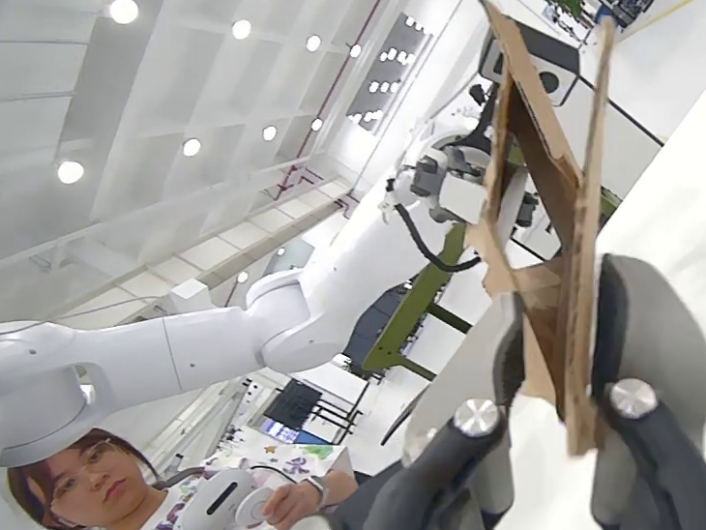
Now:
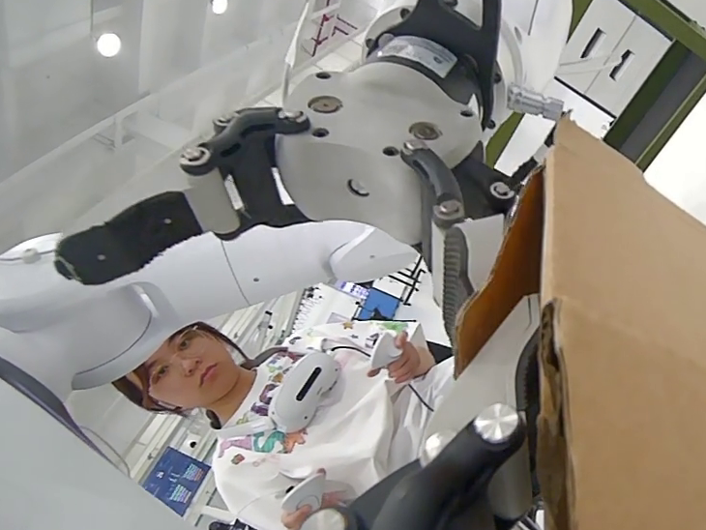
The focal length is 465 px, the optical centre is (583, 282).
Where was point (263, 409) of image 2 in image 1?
[168, 527]
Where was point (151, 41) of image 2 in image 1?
[114, 173]
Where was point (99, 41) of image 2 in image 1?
[60, 167]
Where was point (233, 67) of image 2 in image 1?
[192, 203]
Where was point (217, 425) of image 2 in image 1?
out of view
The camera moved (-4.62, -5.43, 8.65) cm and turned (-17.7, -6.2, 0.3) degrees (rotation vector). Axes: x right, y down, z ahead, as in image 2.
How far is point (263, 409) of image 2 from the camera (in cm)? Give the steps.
In image 1: (168, 527)
Lens distortion: too large to triangulate
Estimated depth ≈ 82.4 cm
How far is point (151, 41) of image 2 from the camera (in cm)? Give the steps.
In image 1: (114, 173)
Lens distortion: too large to triangulate
Estimated depth ≈ 395.4 cm
